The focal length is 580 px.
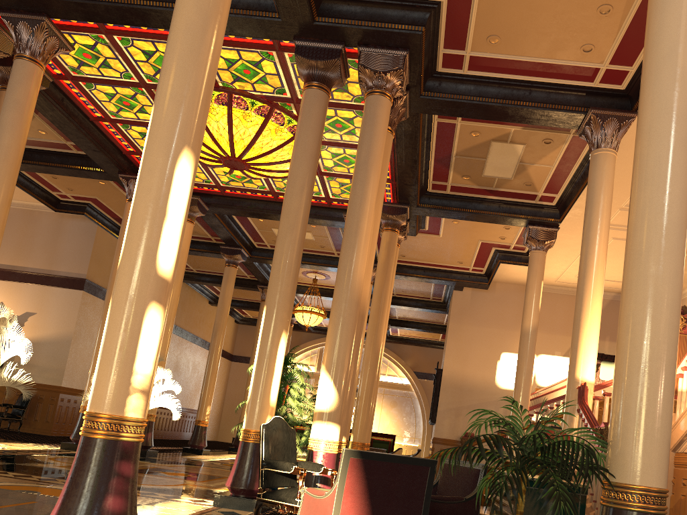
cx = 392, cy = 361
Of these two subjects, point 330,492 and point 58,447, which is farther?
point 58,447

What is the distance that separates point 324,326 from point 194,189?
1524 cm

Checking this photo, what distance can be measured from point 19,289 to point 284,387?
1215 cm

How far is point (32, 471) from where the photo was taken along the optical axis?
763cm

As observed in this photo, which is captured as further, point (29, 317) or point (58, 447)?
point (29, 317)

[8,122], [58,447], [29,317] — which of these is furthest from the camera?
[29,317]

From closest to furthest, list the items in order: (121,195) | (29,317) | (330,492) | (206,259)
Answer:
(330,492) → (121,195) → (29,317) → (206,259)

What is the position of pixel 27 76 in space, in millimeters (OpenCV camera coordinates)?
(-4853, -3773, 7728)

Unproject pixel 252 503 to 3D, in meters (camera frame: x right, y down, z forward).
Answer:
(-1.54, 1.62, 6.66)

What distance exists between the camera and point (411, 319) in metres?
24.5

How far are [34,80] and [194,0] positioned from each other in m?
5.39

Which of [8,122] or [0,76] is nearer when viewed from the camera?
[8,122]

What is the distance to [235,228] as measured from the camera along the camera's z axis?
51.5 ft

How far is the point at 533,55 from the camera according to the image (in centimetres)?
764

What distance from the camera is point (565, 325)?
17561 mm

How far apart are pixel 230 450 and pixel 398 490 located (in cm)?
1739

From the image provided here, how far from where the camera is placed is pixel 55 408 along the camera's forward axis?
15574 mm

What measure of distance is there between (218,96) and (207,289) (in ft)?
50.1

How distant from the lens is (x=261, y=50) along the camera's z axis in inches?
324

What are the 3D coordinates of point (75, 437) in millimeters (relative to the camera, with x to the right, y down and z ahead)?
(-6292, 1532, 11729)

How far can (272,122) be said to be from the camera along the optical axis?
967cm

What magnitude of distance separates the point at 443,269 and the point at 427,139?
723 cm

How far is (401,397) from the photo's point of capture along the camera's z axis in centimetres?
2878
